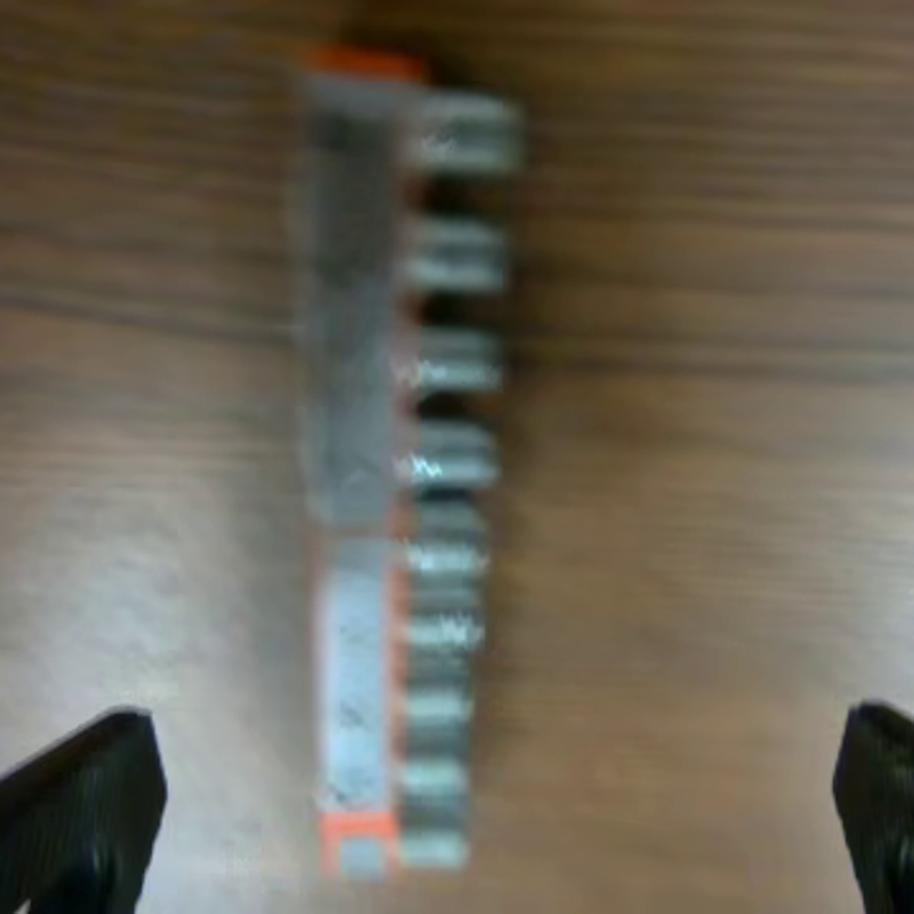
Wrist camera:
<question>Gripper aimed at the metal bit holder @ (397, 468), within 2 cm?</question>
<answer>No</answer>
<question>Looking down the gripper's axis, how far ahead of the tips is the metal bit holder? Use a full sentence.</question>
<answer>The remaining forward travel before the fingers are even with the metal bit holder is 1.7 cm.</answer>
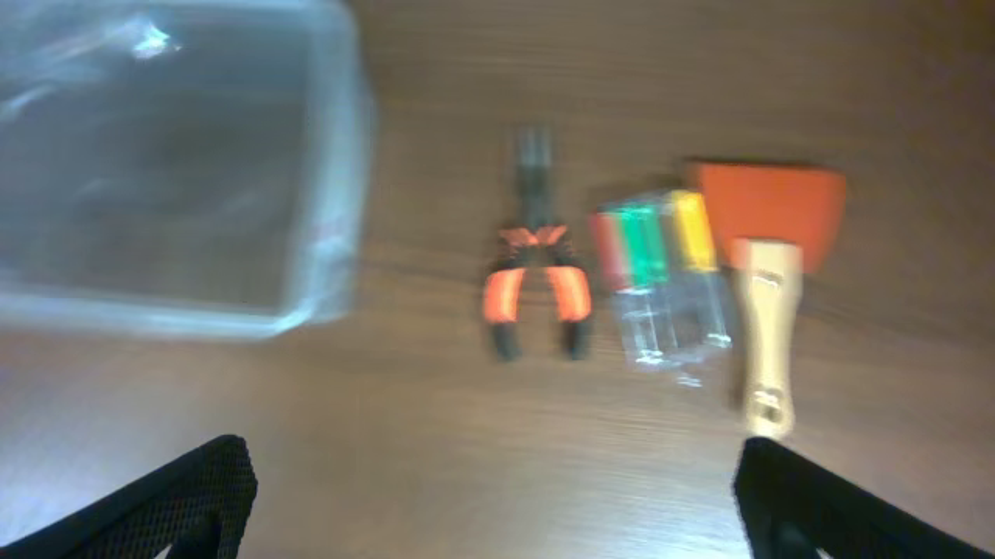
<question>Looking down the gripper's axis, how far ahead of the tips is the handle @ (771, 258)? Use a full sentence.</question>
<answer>The remaining forward travel before the fingers are even with the handle @ (771, 258) is 24.3 cm.</answer>
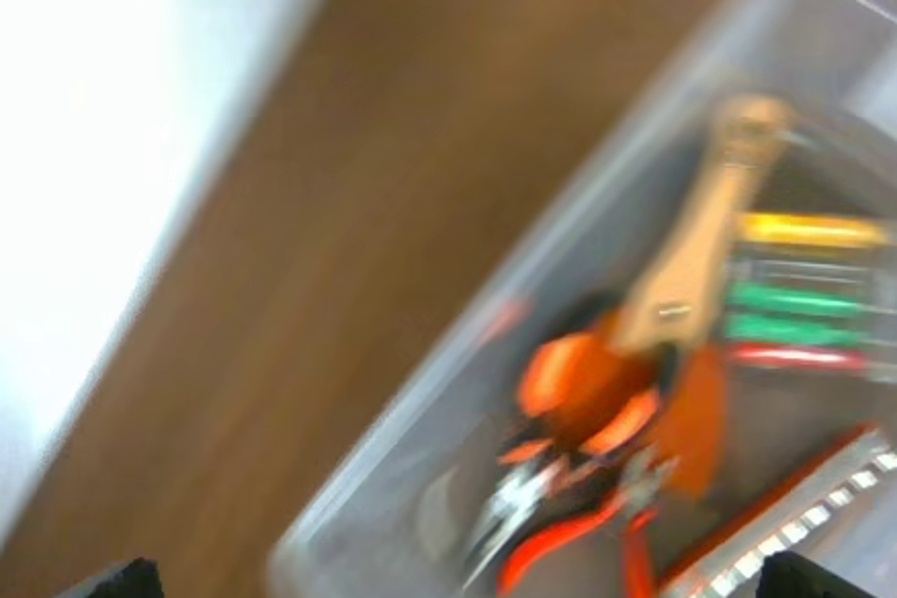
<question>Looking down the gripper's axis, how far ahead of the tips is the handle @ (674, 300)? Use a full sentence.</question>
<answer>The remaining forward travel before the fingers are even with the handle @ (674, 300) is 22.8 cm.</answer>
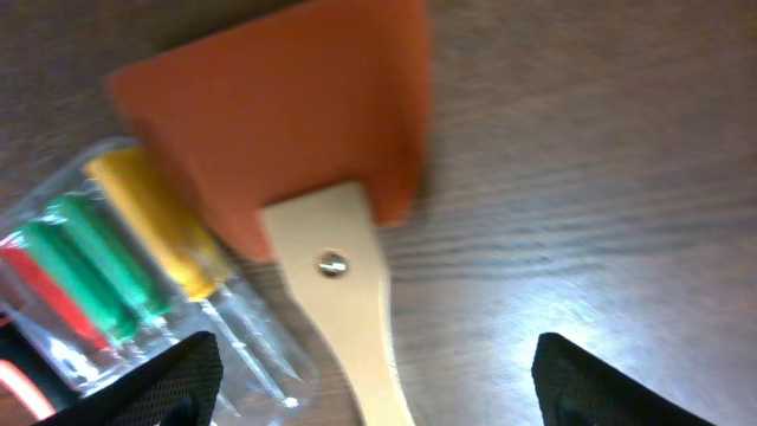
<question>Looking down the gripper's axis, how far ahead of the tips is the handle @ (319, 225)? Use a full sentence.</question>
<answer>The remaining forward travel before the fingers are even with the handle @ (319, 225) is 3.9 cm.</answer>
